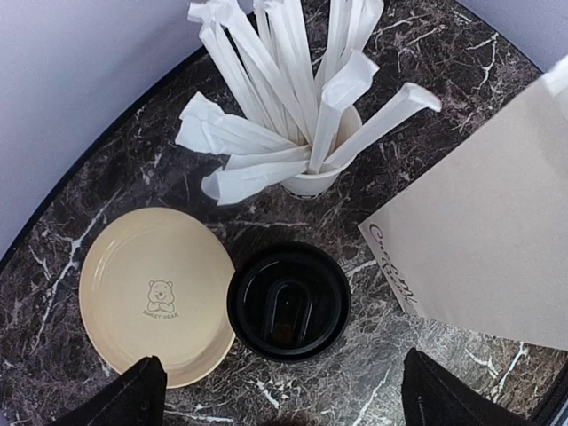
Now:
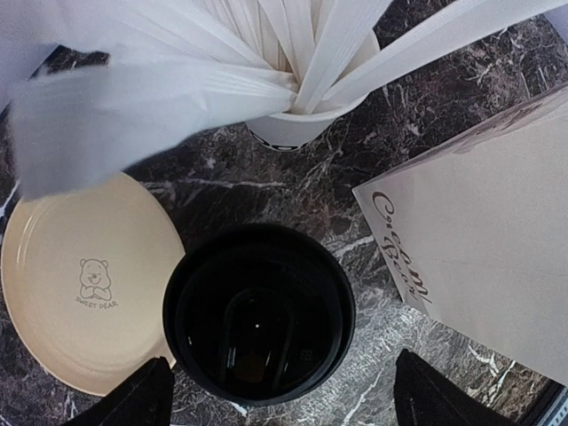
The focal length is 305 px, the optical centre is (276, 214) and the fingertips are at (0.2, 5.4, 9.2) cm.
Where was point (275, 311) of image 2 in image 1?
[298, 293]
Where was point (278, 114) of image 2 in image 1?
[298, 175]
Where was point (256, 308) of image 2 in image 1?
[286, 290]
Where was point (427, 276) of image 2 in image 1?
[409, 281]
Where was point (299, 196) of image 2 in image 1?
[318, 232]
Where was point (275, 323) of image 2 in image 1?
[299, 302]
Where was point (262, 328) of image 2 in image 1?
[290, 304]
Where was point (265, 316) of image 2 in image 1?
[292, 295]
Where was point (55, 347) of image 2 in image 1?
[122, 352]
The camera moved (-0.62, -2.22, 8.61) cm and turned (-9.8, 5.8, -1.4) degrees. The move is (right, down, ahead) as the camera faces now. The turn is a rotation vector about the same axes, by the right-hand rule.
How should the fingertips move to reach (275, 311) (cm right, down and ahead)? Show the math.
Same point in image 1: (298, 293)
Lens distortion: small
Without the rotation = (298, 293) rotated by (9.8, -5.8, 1.4) degrees = (266, 239)
Shift in y = 239 - 311 = -72 px
Pixels from centre = 239 - 214 = 25 px
Depth = (focal length × move down - pixels from centre × move ahead) / shift = (305 × (-2.22) - 25 × 8.61) / (-72) = (-677.1 - 215.25) / (-72) = -892.35 / (-72) = 12.4 cm
Right of the camera ≈ -0.1 cm
Down from the camera ≈ 4.1 cm
Offset = (right, down, depth) - fingertips = (-0.1, 4.1, 12.4) - (0.2, 5.4, 9.2) = (-0.3, -1.3, 3.2) cm
Would closing now pinch that exact spot? no
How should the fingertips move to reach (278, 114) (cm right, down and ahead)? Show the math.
Same point in image 1: (298, 175)
Lens distortion: small
Without the rotation = (298, 175) rotated by (9.8, -5.8, 1.4) degrees = (269, 121)
Shift in x = 269 - 278 = -9 px, too small to triangulate
Depth ≈ 13.3 cm
Right of the camera = (x - centre x) × depth / focal length = (278 - 276) × 13.3 / 305 = 0.1 cm
Down from the camera = (y - centre y) × depth / focal length = (114 - 214) × 13.3 / 305 = -4.4 cm
Offset = (right, down, depth) - fingertips = (0.1, -4.4, 13.3) - (0.2, 5.4, 9.2) = (-0.1, -9.8, 4.1) cm
Would closing now pinch that exact spot? no
